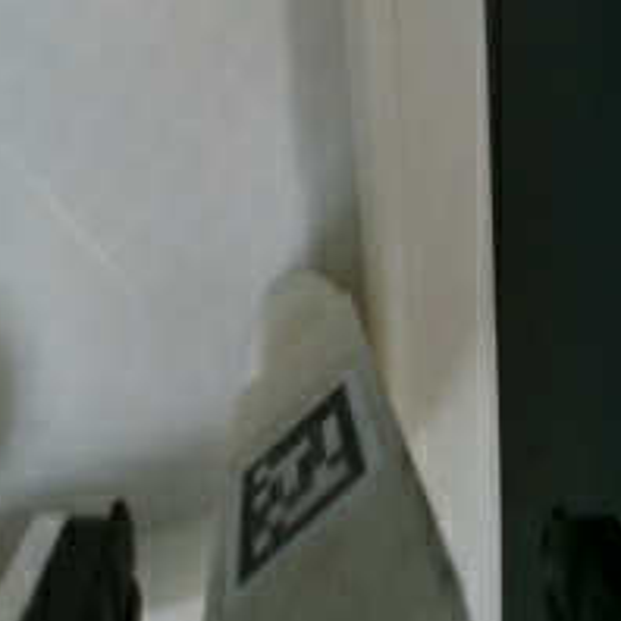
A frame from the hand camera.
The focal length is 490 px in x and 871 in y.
The point at x=164, y=23 is how far from the camera? I need it in millimetres. Tell me briefly.
Answer: 128 mm.
Camera-to-point at x=286, y=528 range? I need it in millimetres. Tell me briefly.
Answer: I'd say 73 mm.
How far off is the point at x=158, y=588 from whoever took this picture? I need it in millimetres. Tell me briefly.
Answer: Around 134 mm.
